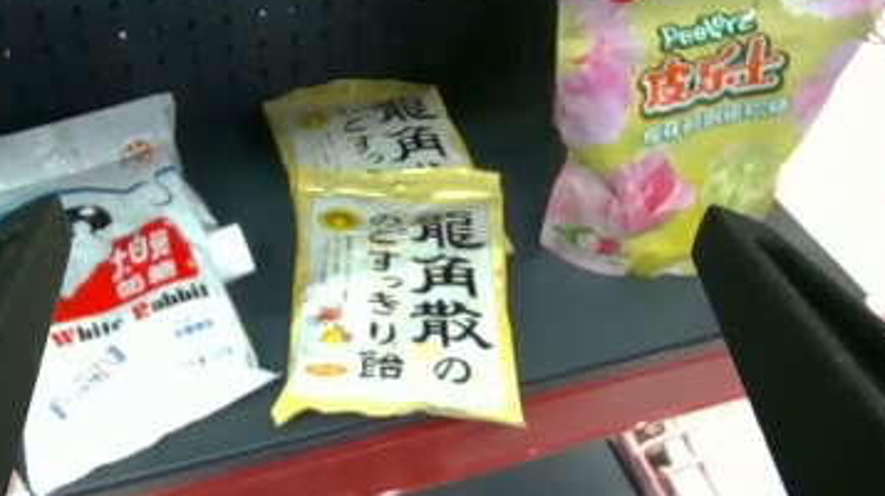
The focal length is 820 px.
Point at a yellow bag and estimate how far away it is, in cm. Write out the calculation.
Pixel: (402, 341)
Endpoints: (296, 296), (504, 296)
Apparent size = 504 - 296 = 208 px
Physical size: about 12.0 cm
Depth = focal length * physical size / apparent size = 820 * 12.0 / 208 = 47.3 cm
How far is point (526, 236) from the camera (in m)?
0.540
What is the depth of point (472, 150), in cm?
59.3
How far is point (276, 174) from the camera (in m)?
0.574
